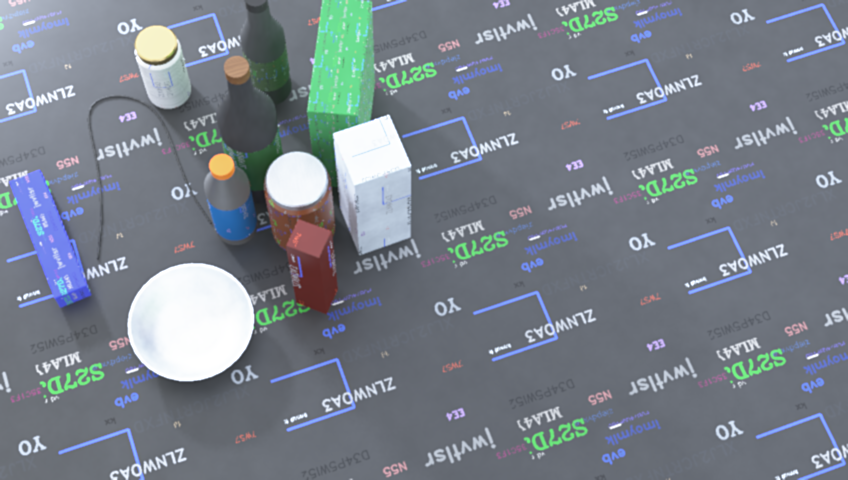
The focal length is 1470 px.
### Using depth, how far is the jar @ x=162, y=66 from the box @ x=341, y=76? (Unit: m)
0.27 m.

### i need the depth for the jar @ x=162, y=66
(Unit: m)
1.98 m.

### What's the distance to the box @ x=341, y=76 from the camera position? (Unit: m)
1.87 m.

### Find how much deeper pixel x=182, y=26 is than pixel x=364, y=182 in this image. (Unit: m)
0.34 m.

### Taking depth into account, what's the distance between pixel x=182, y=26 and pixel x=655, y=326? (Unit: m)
0.81 m.

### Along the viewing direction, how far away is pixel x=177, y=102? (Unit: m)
2.07 m.

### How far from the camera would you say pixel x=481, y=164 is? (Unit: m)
2.05 m.

